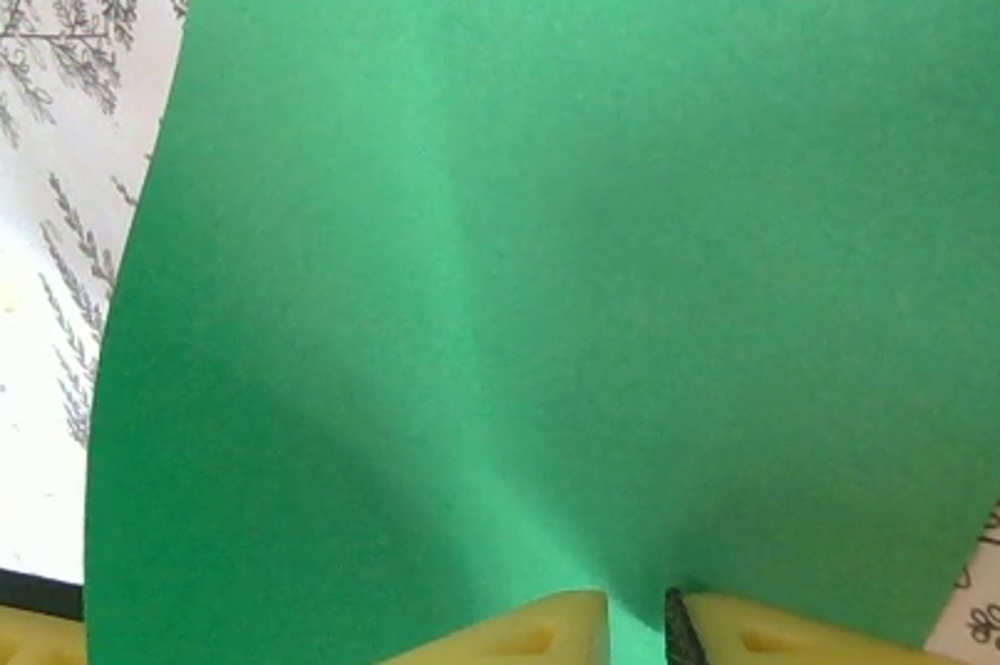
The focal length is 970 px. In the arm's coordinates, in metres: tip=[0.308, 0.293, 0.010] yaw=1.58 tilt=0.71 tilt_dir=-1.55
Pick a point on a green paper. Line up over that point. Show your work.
Green paper: pixel (703, 58)
Going straight down, the gripper lands at: (655, 631)
Gap right in the image ≈ 0.005 m
Gap up in the image ≈ 0.057 m
Image right, in the arm's axes = (cos(yaw), sin(yaw)) = (cos(1.58), sin(1.58)) = (-0.009, 1.000)
Image up, in the arm's axes = (-sin(yaw), cos(yaw)) = (-1.000, -0.009)
Move = gap right · image right + gap up · image up = 0.005 · (-0.009, 1.000) + 0.057 · (-1.000, -0.009) = (-0.057, 0.004) m
Goal = tip + move = (0.308, 0.293) + (-0.057, 0.004) = (0.251, 0.297) m
Length of the move = √((-0.057)² + 0.004²) = 0.057 m
Lined up before moving (within 0.02 m)? 0.057 ≥ 0.02, so no
